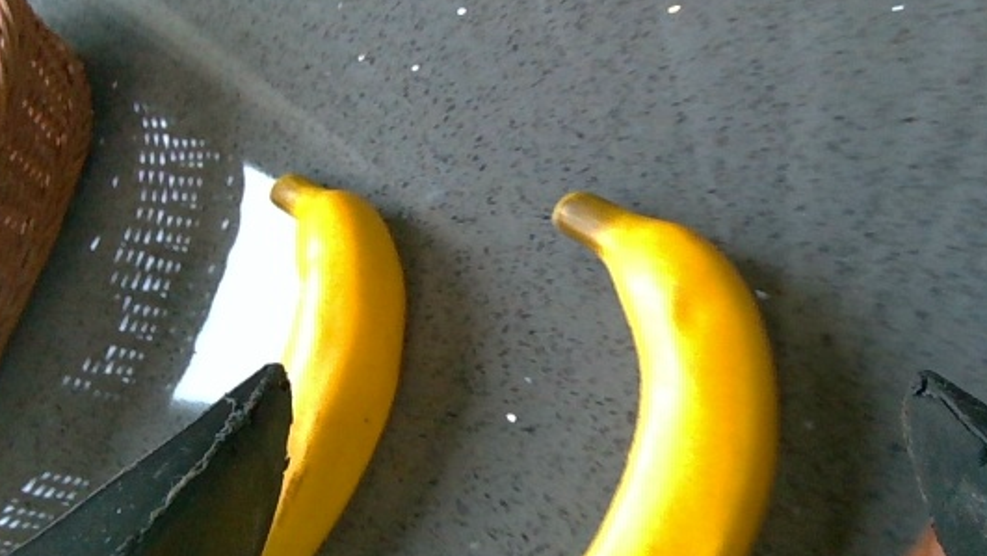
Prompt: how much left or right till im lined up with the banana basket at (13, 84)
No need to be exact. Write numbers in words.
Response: two hundred thirty-seven millimetres left

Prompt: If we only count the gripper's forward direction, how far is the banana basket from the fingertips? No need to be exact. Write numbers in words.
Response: two hundred thirty-one millimetres

